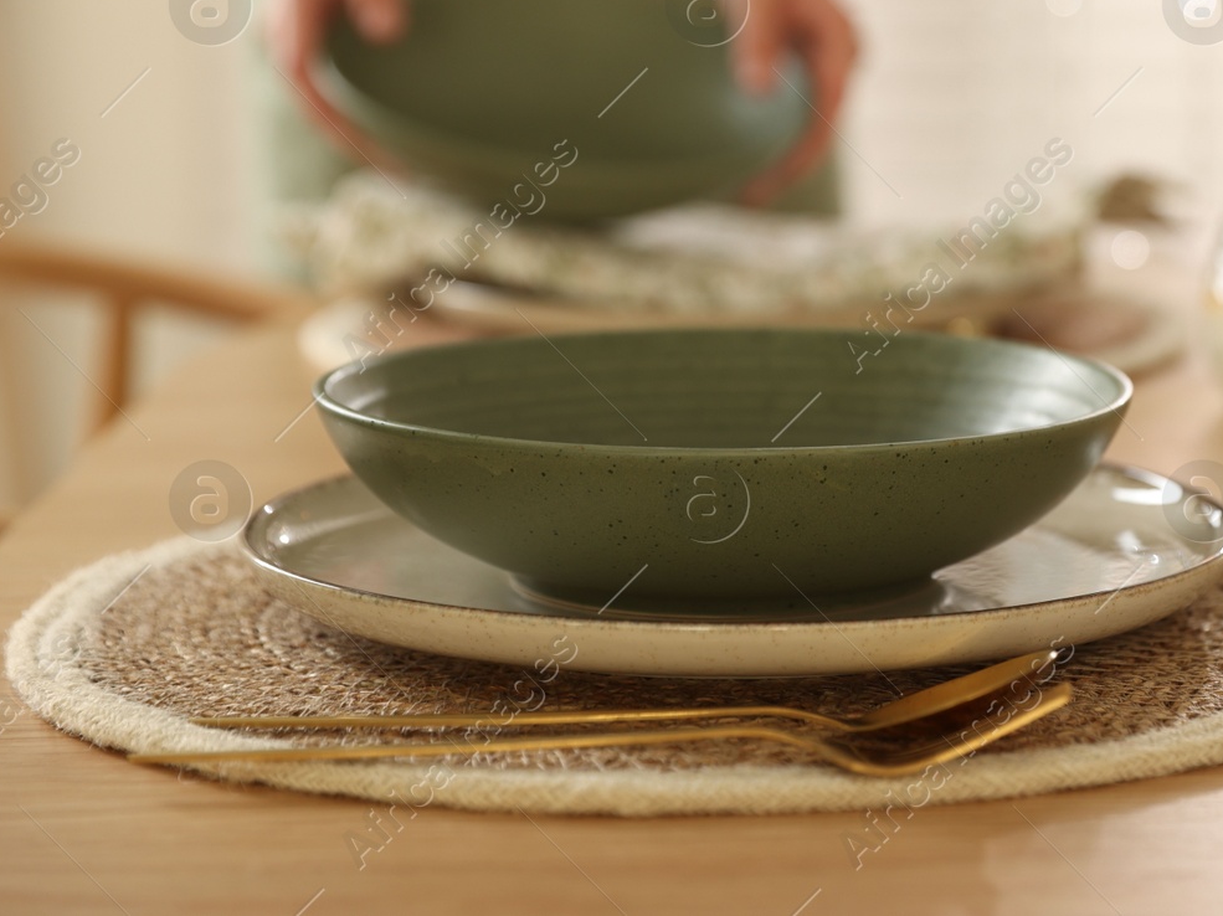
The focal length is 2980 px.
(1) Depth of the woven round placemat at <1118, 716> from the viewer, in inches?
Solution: Maybe 29.2 in.
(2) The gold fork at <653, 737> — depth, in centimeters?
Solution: I'd say 71.4 cm.
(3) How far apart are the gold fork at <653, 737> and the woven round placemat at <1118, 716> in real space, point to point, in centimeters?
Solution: roughly 11.6 cm
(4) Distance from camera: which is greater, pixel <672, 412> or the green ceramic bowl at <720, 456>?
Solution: Pixel <672, 412> sits farther back.
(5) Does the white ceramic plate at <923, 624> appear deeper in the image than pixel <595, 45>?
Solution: no
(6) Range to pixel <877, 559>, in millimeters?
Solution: Roughly 760 mm from the viewpoint.
